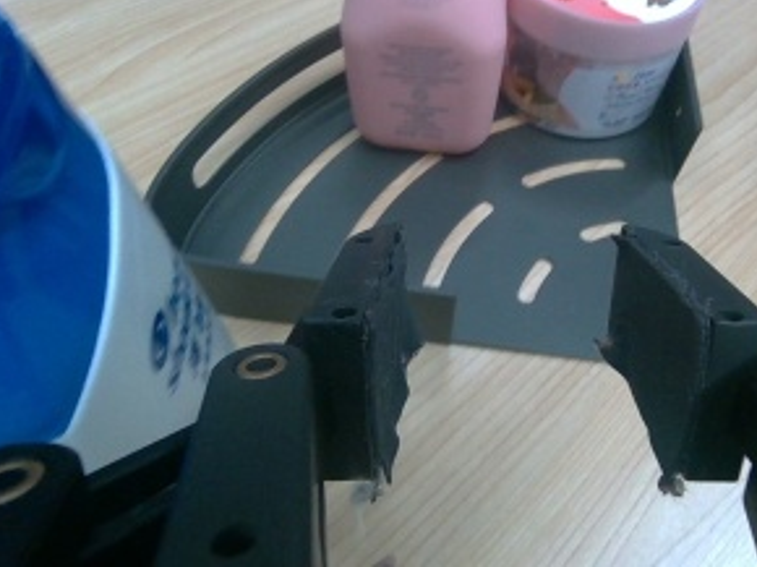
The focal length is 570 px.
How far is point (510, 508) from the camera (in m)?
0.198
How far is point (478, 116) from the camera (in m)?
0.260
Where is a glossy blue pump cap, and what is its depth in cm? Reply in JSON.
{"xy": [9, 189], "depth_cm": 7.1}
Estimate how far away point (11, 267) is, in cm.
7.3
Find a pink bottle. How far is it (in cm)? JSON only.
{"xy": [424, 24], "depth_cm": 22.1}
